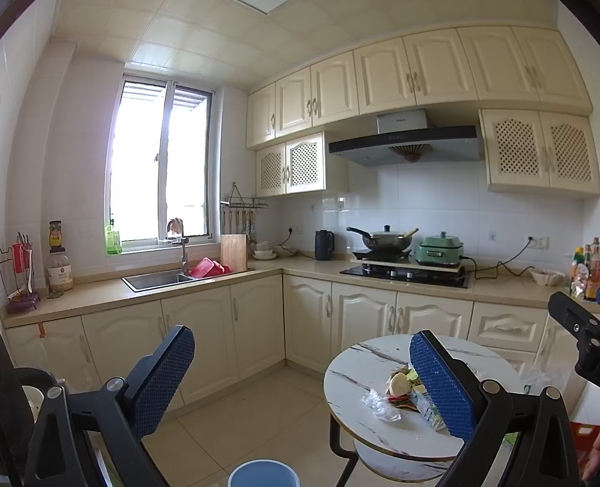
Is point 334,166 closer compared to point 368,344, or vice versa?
point 368,344

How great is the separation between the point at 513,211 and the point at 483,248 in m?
0.326

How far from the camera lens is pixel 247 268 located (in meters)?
1.721

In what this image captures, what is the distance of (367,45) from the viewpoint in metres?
1.319

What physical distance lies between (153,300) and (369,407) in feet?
3.452

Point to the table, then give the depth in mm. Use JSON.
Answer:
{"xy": [354, 376], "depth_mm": 610}

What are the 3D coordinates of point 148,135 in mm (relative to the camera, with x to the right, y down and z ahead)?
(-1135, -826, 1623)

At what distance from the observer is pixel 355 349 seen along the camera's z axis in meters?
0.761

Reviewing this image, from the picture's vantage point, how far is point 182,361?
10.1 centimetres

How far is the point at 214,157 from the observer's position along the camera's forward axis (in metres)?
2.024

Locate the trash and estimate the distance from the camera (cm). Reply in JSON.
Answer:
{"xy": [400, 393], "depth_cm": 48.3}

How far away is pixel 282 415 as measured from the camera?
130.8cm

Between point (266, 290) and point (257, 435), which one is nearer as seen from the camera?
point (257, 435)

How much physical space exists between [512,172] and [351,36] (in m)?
1.268

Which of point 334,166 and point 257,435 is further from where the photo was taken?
point 334,166

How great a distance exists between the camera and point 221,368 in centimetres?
142.0

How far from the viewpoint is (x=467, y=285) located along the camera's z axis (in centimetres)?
112.4

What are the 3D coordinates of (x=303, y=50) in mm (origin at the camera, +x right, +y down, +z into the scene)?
(22, -1376, 1509)

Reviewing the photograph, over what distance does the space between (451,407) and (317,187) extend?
6.088ft
